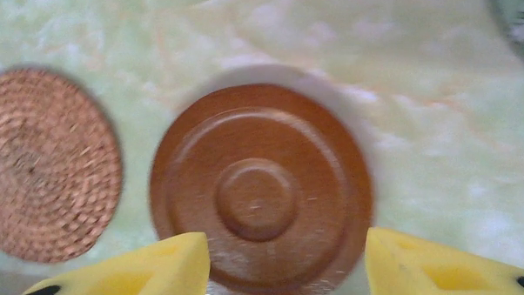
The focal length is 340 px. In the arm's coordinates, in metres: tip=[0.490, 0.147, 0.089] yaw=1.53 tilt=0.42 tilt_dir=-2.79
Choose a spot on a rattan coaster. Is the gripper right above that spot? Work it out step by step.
Rattan coaster: pixel (61, 164)
Spot straight below the gripper: (309, 184)
Error right in the image ≈ -0.133 m
Error up in the image ≈ 0.009 m
Image right, in the arm's axes = (cos(yaw), sin(yaw)) = (cos(1.53), sin(1.53)) = (0.041, 0.999)
Image up, in the arm's axes = (-sin(yaw), cos(yaw)) = (-0.999, 0.041)
Move = error right × image right + error up × image up = -0.133 × (0.041, 0.999) + 0.009 × (-0.999, 0.041) = (-0.014, -0.132) m
New position = tip + move = (0.490, 0.147) + (-0.014, -0.132) = (0.476, 0.015) m
Length of the move = √((-0.014)² + (-0.132)²) = 0.133 m
Lined up (within 0.02 m)? 0.133 ≥ 0.02, so no
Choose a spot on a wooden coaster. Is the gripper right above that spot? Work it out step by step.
Wooden coaster: pixel (258, 170)
Spot straight below the gripper: (309, 184)
Error right in the image ≈ -0.025 m
Error up in the image ≈ 0.006 m
Image right, in the arm's axes = (cos(yaw), sin(yaw)) = (cos(1.53), sin(1.53)) = (0.041, 0.999)
Image up, in the arm's axes = (-sin(yaw), cos(yaw)) = (-0.999, 0.041)
Move = error right × image right + error up × image up = -0.025 × (0.041, 0.999) + 0.006 × (-0.999, 0.041) = (-0.007, -0.025) m
New position = tip + move = (0.490, 0.147) + (-0.007, -0.025) = (0.483, 0.122) m
Length of the move = √((-0.007)² + (-0.025)²) = 0.026 m
Lined up (within 0.02 m)? 0.026 ≥ 0.02, so no
